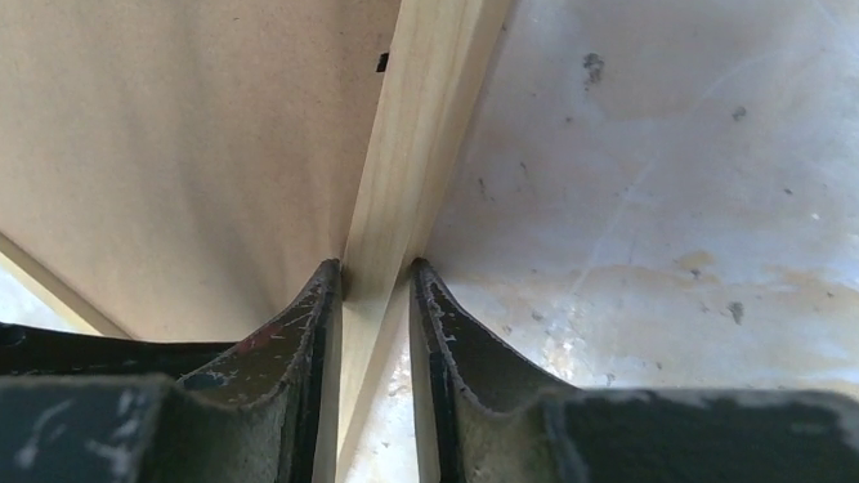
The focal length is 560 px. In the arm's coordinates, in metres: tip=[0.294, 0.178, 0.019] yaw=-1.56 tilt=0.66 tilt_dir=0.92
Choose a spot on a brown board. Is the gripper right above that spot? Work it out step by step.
Brown board: pixel (119, 37)
Going straight down, the gripper lands at: (380, 271)
Gap right in the image ≈ -0.099 m
Gap up in the image ≈ 0.050 m
Image right, in the arm's axes = (cos(yaw), sin(yaw)) = (cos(-1.56), sin(-1.56)) = (0.011, -1.000)
Image up, in the arm's axes = (-sin(yaw), cos(yaw)) = (1.000, 0.011)
Move = gap right × image right + gap up × image up = -0.099 × (0.011, -1.000) + 0.050 × (1.000, 0.011) = (0.049, 0.100) m
Goal = tip + move = (0.294, 0.178) + (0.049, 0.100) = (0.343, 0.278) m
Length of the move = √(0.049² + 0.100²) = 0.111 m
Lined up (within 0.02 m)? 0.111 ≥ 0.02, so no
